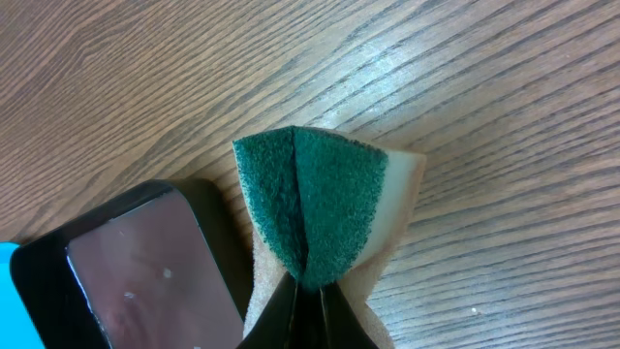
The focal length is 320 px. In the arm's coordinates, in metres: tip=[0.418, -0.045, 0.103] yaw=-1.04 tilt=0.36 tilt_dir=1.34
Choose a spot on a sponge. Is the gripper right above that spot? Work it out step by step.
Sponge: at (330, 184)
Spot straight below the gripper: (306, 288)
Gap right in the image ≈ 0.006 m
Gap up in the image ≈ 0.032 m
Image right, in the arm's axes = (cos(yaw), sin(yaw)) = (cos(-1.04), sin(-1.04)) = (0.506, -0.862)
Image up, in the arm's axes = (-sin(yaw), cos(yaw)) = (0.862, 0.506)
Move = gap right · image right + gap up · image up = 0.006 · (0.506, -0.862) + 0.032 · (0.862, 0.506) = (0.031, 0.011) m
Goal = tip + move = (0.418, -0.045) + (0.031, 0.011) = (0.449, -0.034) m
Length of the move = √(0.031² + 0.011²) = 0.033 m
Lined up (within 0.02 m)? 0.033 ≥ 0.02, so no
